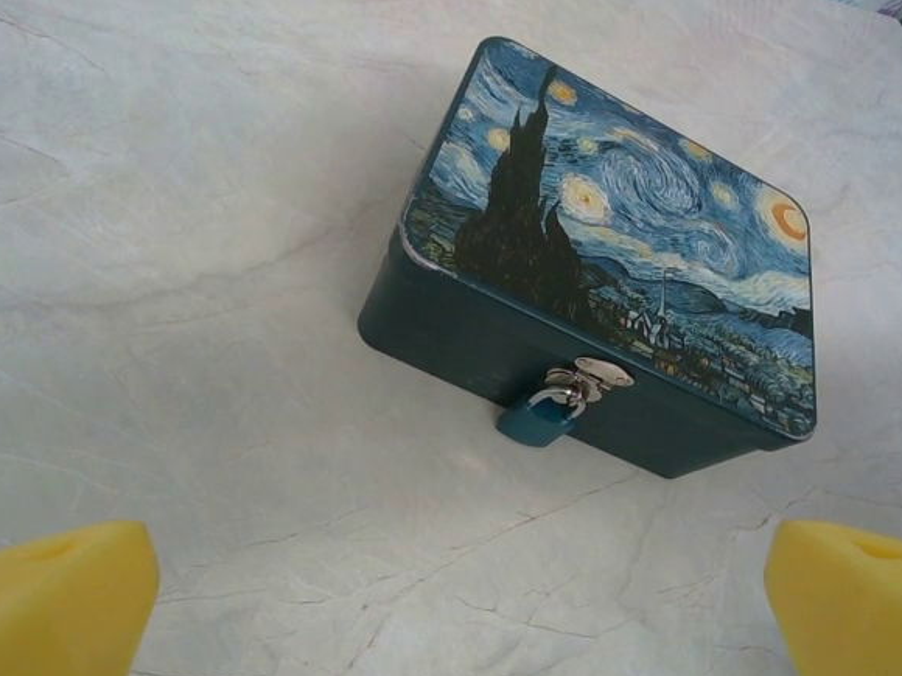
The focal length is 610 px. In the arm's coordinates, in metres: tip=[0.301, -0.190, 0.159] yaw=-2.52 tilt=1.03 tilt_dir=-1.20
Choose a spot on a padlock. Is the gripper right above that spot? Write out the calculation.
Padlock: pixel (540, 415)
Where the gripper would land: (300, 622)
Offset right in the image ≈ 0.082 m
Offset up in the image ≈ 0.074 m
Image right, in the arm's axes = (cos(yaw), sin(yaw)) = (cos(-2.52), sin(-2.52)) = (-0.813, -0.582)
Image up, in the arm's axes = (-sin(yaw), cos(yaw)) = (0.582, -0.813)
Move = offset right × image right + offset up × image up = 0.082 × (-0.813, -0.582) + 0.074 × (0.582, -0.813) = (-0.024, -0.108) m
New position = tip + move = (0.301, -0.190) + (-0.024, -0.108) = (0.277, -0.298) m
Length of the move = √((-0.024)² + (-0.108)²) = 0.111 m
Lined up (within 0.02 m)? 0.111 ≥ 0.02, so no
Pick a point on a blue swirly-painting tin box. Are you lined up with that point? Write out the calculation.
Blue swirly-painting tin box: pixel (621, 260)
Where the gripper would land: (300, 622)
Offset right in the image ≈ 0.090 m
Offset up in the image ≈ 0.119 m
Image right, in the arm's axes = (cos(yaw), sin(yaw)) = (cos(-2.52), sin(-2.52)) = (-0.813, -0.582)
Image up, in the arm's axes = (-sin(yaw), cos(yaw)) = (0.582, -0.813)
Move = offset right × image right + offset up × image up = 0.090 × (-0.813, -0.582) + 0.119 × (0.582, -0.813) = (-0.004, -0.149) m
New position = tip + move = (0.301, -0.190) + (-0.004, -0.149) = (0.297, -0.339) m
Length of the move = √((-0.004)² + (-0.149)²) = 0.149 m
Lined up (within 0.02 m)? 0.149 ≥ 0.02, so no
